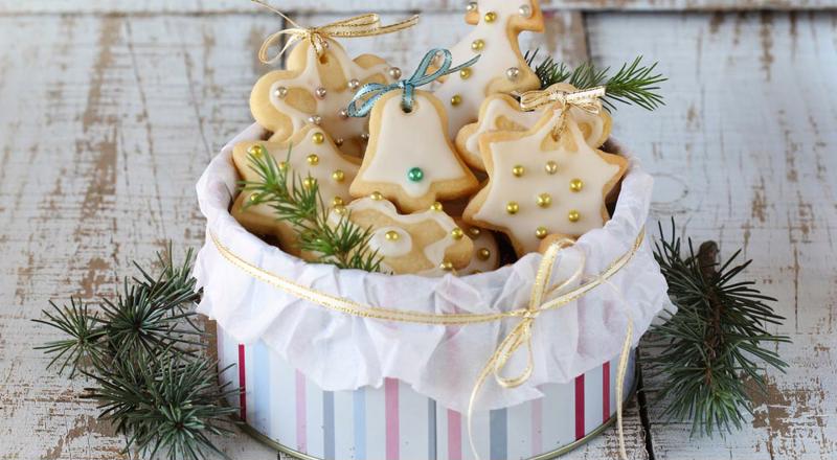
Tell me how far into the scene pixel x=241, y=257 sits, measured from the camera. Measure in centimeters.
78.1 centimeters
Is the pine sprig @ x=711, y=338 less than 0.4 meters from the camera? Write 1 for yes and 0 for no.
0
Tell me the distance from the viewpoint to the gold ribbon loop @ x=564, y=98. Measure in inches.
31.7 inches
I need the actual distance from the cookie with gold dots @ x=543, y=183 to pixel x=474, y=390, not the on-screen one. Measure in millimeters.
100 millimeters
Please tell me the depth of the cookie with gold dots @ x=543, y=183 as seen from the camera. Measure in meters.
0.809 meters
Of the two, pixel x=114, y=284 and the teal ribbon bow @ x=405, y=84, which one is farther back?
Pixel x=114, y=284
